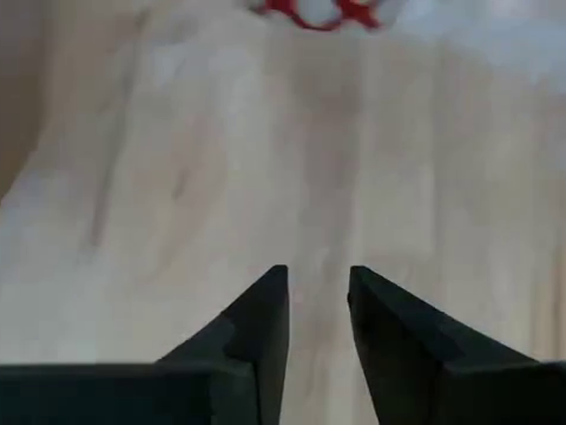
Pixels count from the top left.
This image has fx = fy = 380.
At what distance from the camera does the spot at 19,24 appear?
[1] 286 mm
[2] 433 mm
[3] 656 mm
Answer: 1
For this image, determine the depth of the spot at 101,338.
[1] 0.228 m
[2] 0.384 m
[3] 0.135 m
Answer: 1
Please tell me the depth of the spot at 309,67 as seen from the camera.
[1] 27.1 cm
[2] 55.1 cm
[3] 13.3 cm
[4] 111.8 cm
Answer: 1
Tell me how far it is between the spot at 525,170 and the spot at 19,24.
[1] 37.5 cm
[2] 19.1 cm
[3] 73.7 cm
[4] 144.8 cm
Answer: 1
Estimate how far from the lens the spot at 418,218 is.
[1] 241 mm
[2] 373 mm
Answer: 1
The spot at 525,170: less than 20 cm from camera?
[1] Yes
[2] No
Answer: 2
